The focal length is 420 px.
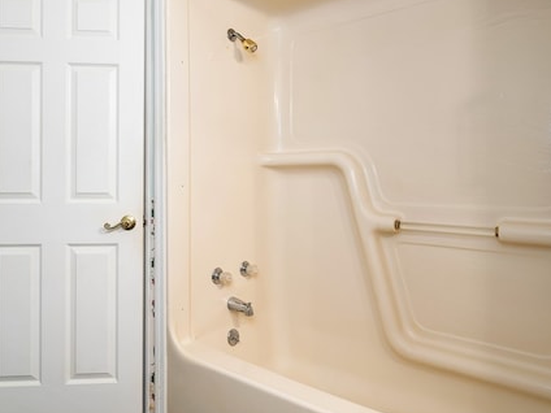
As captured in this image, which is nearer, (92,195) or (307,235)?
(92,195)

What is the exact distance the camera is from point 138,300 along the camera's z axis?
5.76 feet

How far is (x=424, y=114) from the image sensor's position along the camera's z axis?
1.79m

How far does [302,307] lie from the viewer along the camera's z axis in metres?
2.15

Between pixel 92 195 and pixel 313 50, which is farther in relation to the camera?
pixel 313 50

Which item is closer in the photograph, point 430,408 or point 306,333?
point 430,408

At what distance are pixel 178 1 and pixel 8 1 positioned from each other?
0.69m

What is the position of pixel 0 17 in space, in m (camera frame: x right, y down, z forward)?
(-1.12, -0.77, 1.58)

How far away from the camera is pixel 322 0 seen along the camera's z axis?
6.45 feet

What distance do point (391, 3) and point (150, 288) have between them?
1.63m

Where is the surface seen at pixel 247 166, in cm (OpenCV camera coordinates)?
(-14, -20, 208)

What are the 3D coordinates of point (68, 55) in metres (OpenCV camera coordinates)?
(-0.85, -0.62, 1.62)

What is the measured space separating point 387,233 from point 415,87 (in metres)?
0.64

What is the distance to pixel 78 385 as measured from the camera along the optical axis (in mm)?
1735

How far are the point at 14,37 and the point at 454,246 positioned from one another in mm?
1979

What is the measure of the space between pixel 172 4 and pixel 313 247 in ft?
4.22

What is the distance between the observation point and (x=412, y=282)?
72.9 inches

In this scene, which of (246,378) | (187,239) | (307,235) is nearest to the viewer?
(246,378)

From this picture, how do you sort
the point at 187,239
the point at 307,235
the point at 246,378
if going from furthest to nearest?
the point at 307,235
the point at 187,239
the point at 246,378

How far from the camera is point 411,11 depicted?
1.78m

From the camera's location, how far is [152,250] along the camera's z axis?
174 centimetres

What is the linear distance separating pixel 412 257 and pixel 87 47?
163 centimetres

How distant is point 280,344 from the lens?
2211 mm
